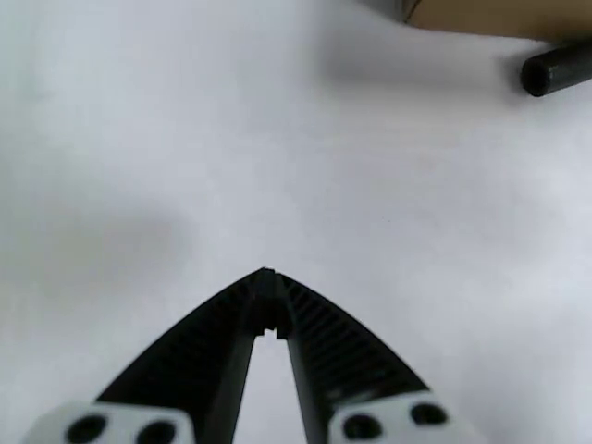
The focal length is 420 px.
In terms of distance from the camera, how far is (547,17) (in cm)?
17.9

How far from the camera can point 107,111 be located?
0.183 m

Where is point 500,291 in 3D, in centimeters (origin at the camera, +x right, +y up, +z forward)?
(9.1, -3.1, 18.7)

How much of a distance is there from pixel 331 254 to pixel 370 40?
10.1cm

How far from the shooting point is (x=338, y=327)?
0.347ft

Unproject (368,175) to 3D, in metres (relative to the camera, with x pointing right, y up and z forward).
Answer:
(0.033, 0.021, 0.188)

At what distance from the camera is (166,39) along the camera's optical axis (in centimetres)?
18.7

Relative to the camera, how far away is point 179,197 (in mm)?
181

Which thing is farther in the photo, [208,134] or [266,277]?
[208,134]

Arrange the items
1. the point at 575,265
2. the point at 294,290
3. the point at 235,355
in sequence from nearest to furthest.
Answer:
the point at 235,355, the point at 294,290, the point at 575,265

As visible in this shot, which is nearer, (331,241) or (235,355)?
(235,355)

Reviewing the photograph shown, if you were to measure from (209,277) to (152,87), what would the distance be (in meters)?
0.088

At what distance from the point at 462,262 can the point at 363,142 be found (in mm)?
70

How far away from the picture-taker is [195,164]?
0.183 m

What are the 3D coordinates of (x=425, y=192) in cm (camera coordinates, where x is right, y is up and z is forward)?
(5.9, 1.3, 18.9)

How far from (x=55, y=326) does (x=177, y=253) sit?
2.23 inches

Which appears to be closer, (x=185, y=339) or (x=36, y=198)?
(x=185, y=339)

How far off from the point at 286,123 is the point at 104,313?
0.112m

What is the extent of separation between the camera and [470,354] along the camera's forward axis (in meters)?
0.184

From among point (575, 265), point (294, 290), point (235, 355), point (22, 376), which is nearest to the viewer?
point (235, 355)

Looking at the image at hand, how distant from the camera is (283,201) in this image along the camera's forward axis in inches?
7.26

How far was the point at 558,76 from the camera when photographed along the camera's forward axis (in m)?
0.183

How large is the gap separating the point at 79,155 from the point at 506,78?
19.7cm
